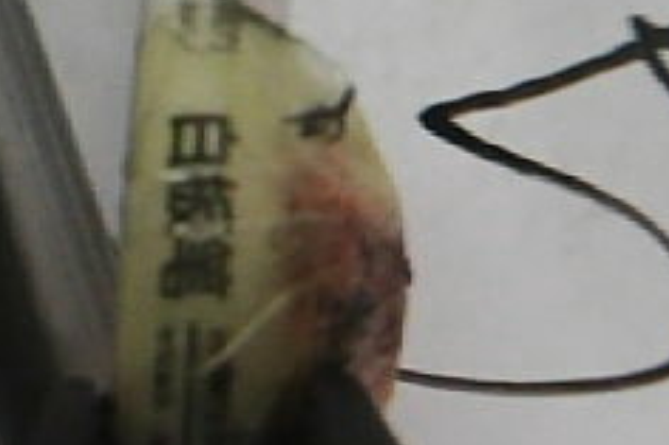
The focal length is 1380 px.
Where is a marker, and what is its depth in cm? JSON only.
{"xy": [265, 253], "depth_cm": 11.9}
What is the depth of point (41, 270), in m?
0.278
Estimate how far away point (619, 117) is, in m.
0.237
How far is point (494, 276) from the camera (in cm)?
24.5
